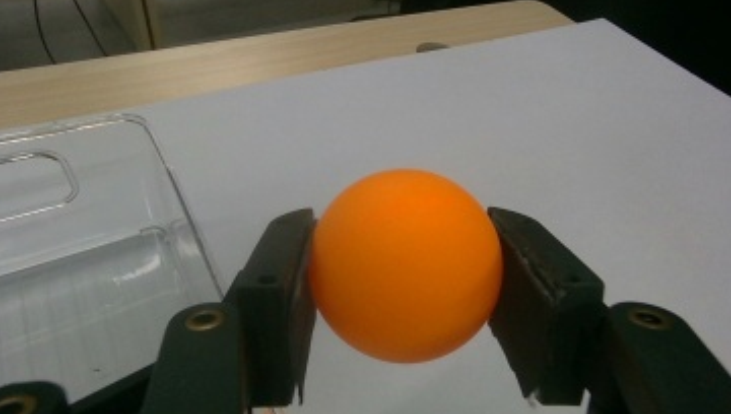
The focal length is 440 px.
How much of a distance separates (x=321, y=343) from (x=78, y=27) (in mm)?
1682

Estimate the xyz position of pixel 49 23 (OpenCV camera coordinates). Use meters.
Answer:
(-1.041, -0.605, 1.435)

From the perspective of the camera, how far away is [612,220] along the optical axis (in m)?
0.32

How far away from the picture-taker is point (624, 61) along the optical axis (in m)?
0.49

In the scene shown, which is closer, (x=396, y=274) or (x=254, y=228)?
(x=396, y=274)

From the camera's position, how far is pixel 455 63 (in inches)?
16.48

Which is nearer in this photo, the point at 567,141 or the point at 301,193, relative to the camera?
the point at 301,193

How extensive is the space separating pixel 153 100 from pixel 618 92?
0.43 m

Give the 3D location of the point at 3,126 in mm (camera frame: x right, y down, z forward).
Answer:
(-253, -56, 302)

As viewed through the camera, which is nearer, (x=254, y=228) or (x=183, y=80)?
(x=254, y=228)

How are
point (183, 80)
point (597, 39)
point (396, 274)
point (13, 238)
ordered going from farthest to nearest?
point (597, 39), point (183, 80), point (13, 238), point (396, 274)

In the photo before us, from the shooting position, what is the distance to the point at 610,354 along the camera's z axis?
6.4 centimetres

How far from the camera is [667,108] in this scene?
436 mm

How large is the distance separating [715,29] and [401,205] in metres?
1.03

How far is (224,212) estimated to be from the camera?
25.8 cm

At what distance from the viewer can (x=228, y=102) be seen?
12.77 inches

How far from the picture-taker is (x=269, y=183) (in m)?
0.28

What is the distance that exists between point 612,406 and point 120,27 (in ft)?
5.96

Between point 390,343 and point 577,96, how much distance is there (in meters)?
0.41

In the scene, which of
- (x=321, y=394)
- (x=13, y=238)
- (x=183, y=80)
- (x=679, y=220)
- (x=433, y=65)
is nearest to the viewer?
(x=321, y=394)

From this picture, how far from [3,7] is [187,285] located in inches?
71.12

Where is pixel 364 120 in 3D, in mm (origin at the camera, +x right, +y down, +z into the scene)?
(-1, -66, 339)

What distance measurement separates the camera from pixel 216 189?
10.56 inches
